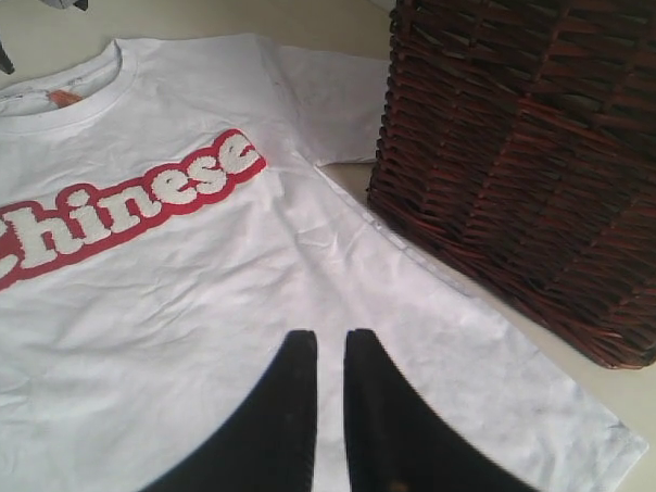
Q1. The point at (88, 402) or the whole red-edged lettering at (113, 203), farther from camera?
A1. the whole red-edged lettering at (113, 203)

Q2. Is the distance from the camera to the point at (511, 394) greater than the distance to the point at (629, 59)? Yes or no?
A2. yes

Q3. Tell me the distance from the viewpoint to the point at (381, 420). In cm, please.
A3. 8.1 cm

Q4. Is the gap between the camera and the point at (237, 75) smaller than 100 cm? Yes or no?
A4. yes

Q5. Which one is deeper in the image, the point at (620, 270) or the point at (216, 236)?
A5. the point at (216, 236)

